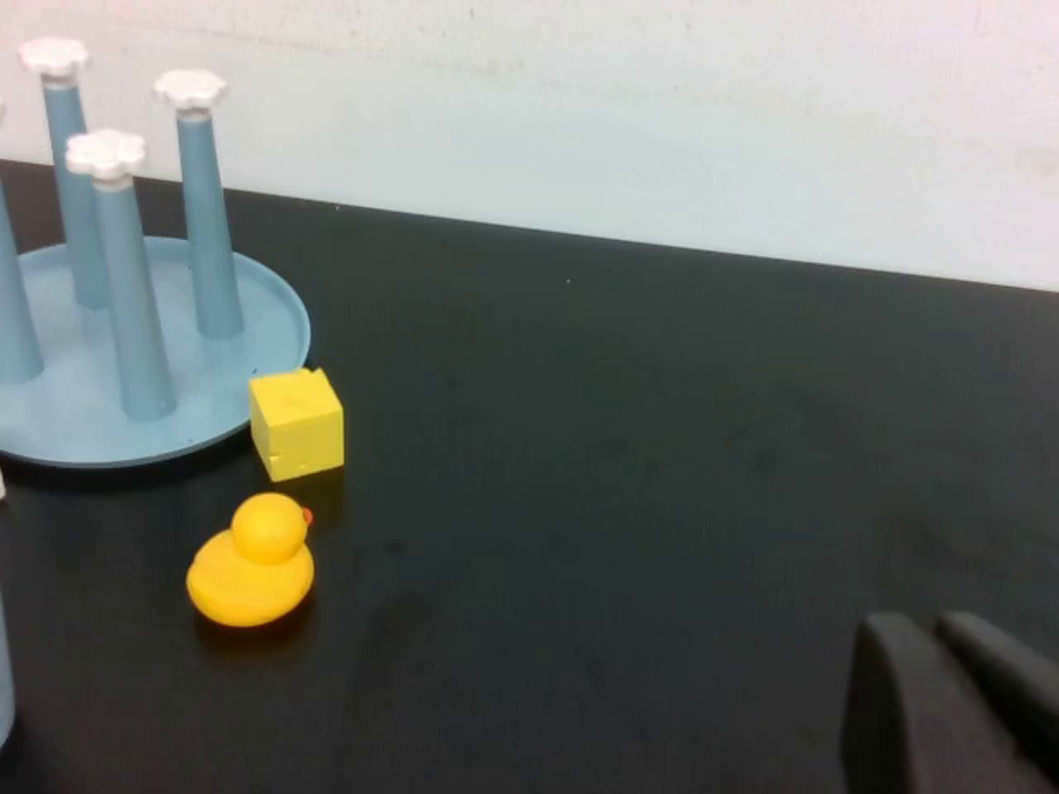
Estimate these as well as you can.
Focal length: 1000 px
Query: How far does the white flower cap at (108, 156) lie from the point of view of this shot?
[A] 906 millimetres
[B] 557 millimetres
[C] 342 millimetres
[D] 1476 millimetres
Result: [C] 342 millimetres
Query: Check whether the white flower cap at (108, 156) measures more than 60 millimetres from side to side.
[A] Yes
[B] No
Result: [B] No
